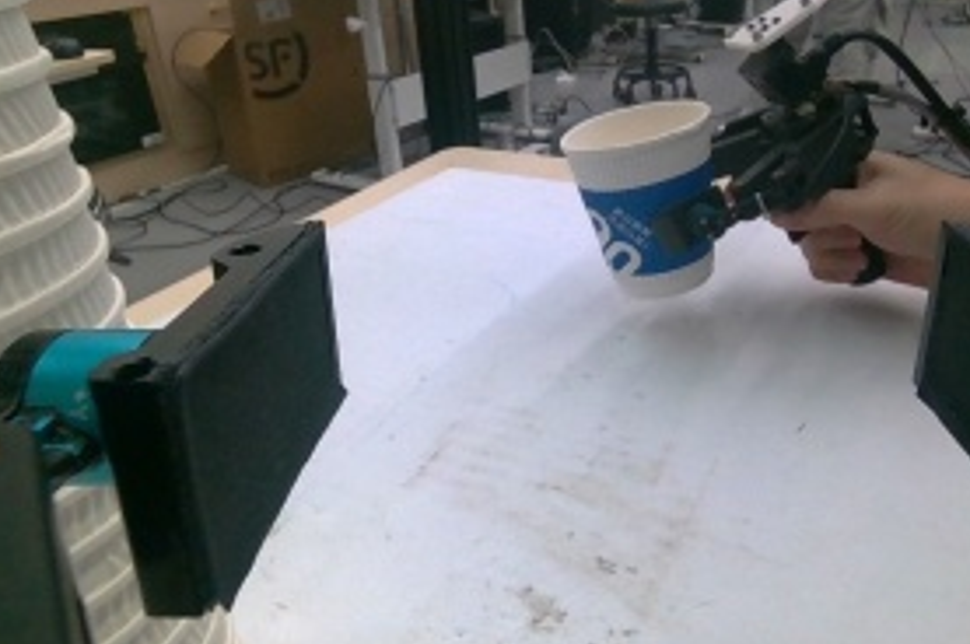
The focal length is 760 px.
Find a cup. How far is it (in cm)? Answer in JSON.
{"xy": [635, 148], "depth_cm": 38.1}
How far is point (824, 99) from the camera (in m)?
0.398
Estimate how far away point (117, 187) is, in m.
2.635
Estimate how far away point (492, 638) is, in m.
0.264
